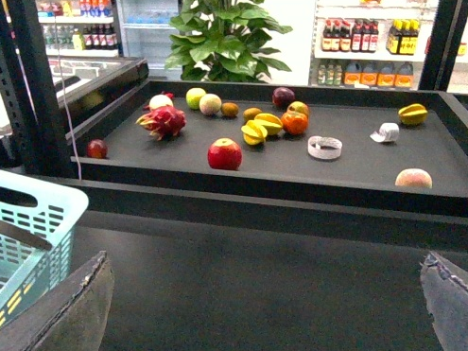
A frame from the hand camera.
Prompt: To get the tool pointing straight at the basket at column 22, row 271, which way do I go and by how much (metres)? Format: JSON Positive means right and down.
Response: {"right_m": -0.252, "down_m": 0.250}

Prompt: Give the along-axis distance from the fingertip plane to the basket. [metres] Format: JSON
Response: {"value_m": 0.250}

